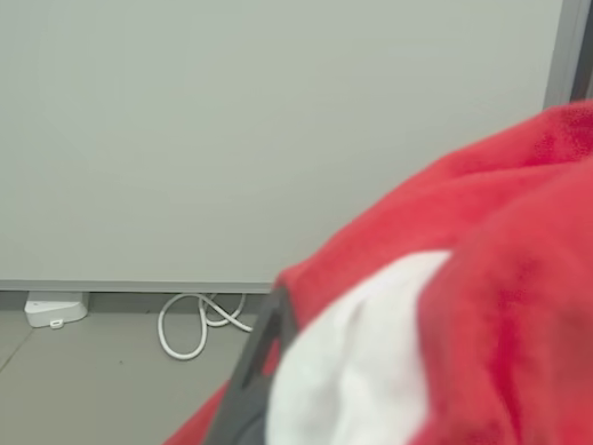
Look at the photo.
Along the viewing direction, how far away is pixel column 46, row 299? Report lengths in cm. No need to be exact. approximately 91 centimetres
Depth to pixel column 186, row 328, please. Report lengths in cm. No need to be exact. approximately 87 centimetres
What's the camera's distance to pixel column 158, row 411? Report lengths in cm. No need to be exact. approximately 73 centimetres
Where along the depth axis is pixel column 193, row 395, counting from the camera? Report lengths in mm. approximately 751 millimetres
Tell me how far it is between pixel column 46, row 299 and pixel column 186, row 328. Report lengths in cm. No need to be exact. approximately 24 centimetres
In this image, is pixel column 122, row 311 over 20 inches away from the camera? yes
